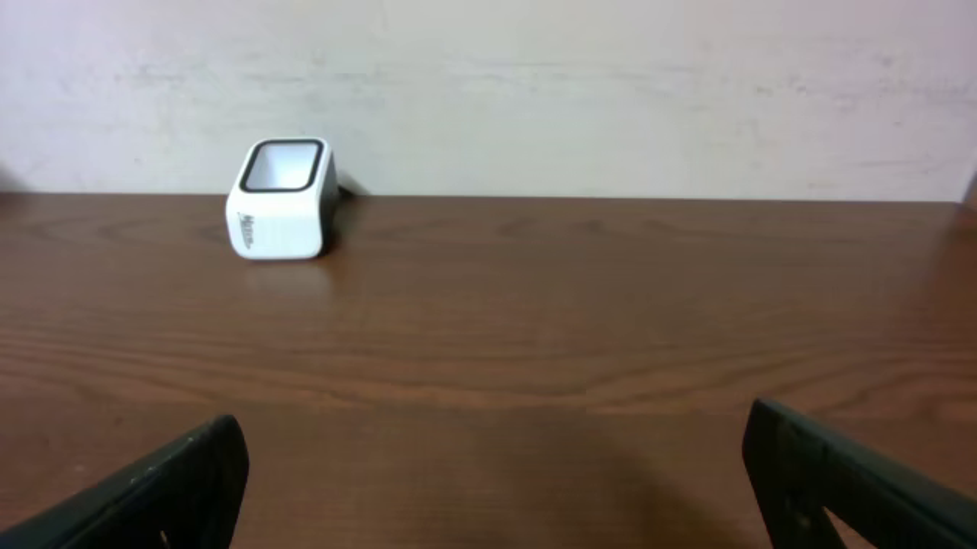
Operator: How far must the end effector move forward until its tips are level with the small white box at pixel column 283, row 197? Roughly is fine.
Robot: 0.37 meters
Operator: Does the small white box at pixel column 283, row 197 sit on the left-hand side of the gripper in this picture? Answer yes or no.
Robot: yes
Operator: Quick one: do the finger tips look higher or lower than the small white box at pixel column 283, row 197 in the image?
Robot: lower
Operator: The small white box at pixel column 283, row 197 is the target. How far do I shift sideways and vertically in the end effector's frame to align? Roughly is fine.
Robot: left 0.19 meters and down 0.06 meters
